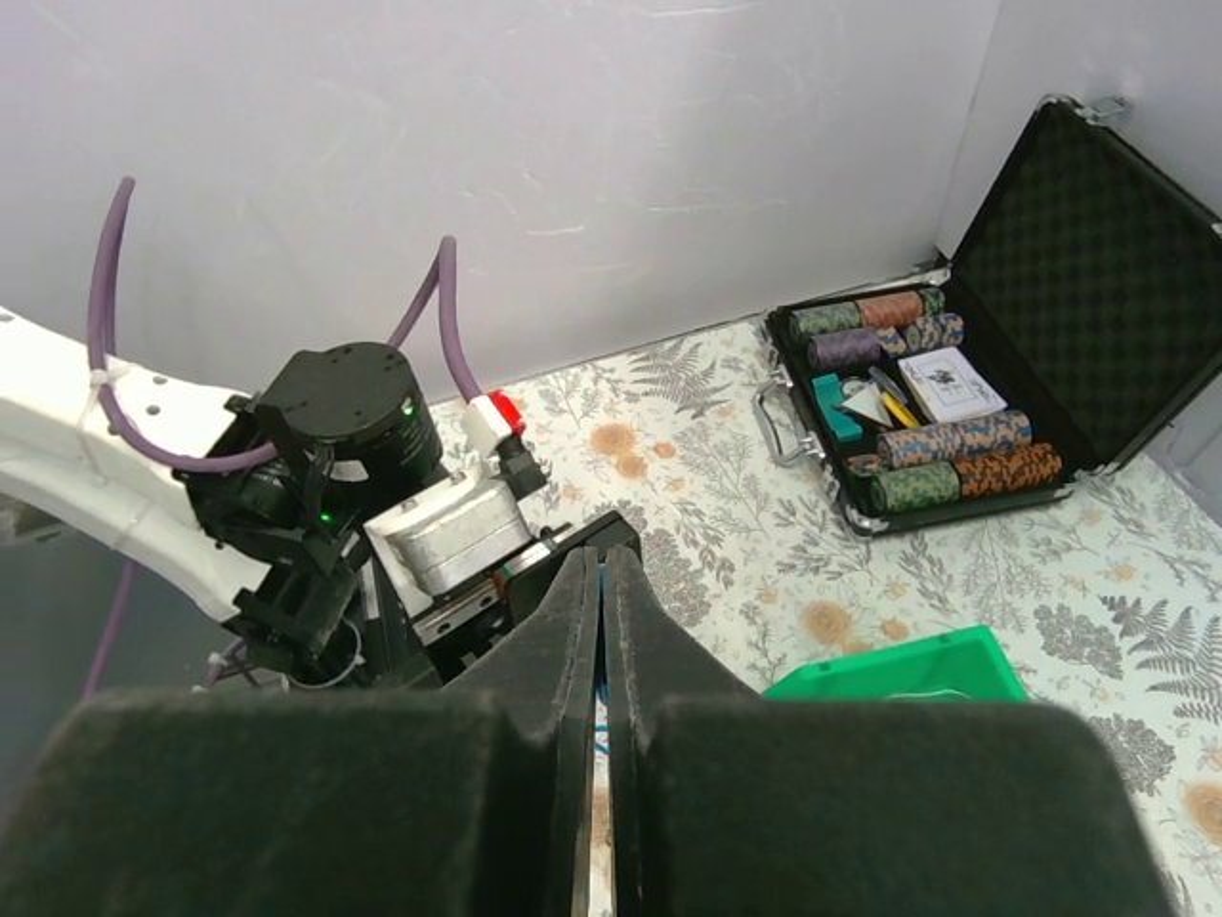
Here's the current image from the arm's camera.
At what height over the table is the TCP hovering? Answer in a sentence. The drop is 457 mm.
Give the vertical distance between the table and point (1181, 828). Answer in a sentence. It's 0 mm up.
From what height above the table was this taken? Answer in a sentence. It's 585 mm up.
